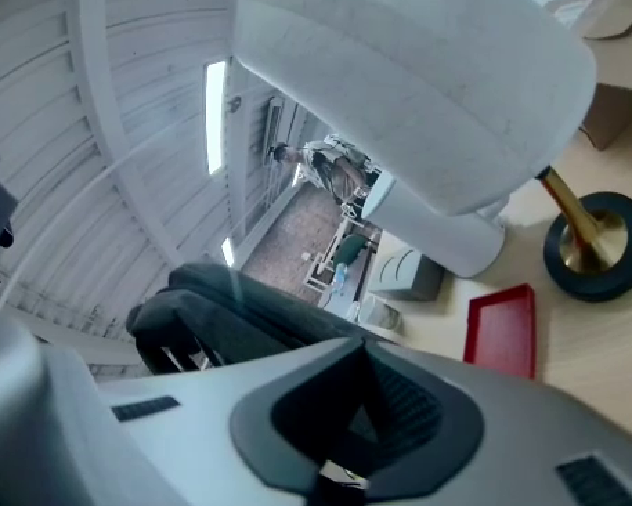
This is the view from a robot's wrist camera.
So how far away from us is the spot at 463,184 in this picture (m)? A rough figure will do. The distance between the lens and the spot at 463,184 is 0.08 m.
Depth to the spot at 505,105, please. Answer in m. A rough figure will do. Along the camera's viewing axis, the spot at 505,105 is 0.04 m out.
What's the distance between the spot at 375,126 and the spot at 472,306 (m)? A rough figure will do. Straight-line distance, the spot at 375,126 to the spot at 472,306: 0.31 m.
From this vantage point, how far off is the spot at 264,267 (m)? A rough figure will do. The estimated depth of the spot at 264,267 from the camera is 4.56 m.
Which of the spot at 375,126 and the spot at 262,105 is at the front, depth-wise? Between the spot at 375,126 and the spot at 262,105, the lens is nearest to the spot at 375,126.
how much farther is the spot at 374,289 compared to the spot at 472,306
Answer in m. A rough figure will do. Behind the spot at 472,306, at a greater camera distance, sits the spot at 374,289, by 0.29 m.
